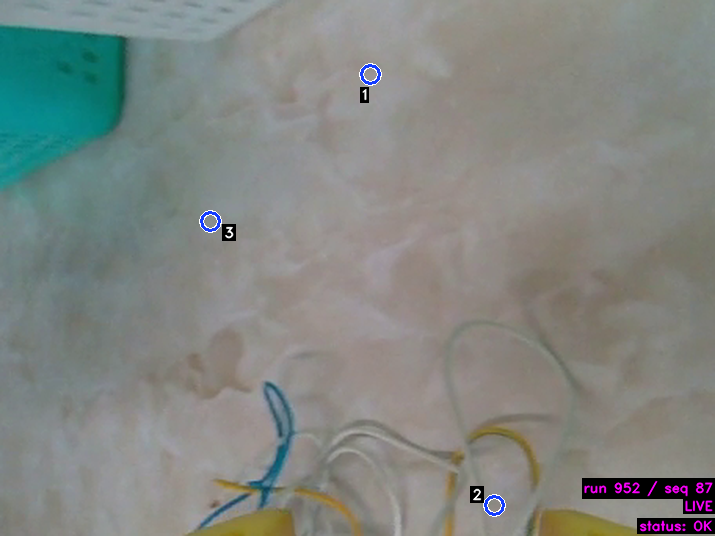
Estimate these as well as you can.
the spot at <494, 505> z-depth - 16.0 cm
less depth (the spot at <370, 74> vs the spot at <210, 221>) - the spot at <370, 74>
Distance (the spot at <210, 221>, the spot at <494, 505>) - 16.7 cm
